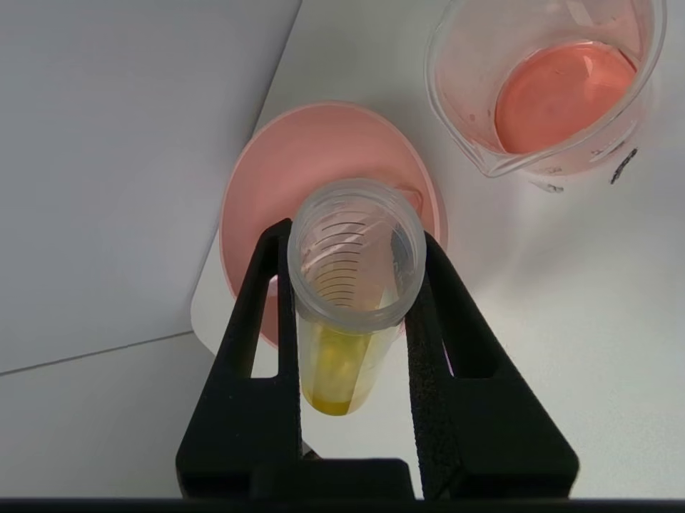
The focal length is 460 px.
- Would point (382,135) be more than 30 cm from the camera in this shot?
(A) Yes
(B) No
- B
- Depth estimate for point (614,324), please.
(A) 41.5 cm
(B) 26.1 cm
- B
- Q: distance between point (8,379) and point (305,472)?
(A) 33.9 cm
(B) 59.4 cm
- A
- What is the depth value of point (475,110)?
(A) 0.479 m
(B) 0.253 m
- B
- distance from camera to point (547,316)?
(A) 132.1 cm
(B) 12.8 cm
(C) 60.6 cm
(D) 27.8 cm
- D
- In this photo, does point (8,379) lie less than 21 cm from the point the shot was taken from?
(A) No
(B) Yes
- A
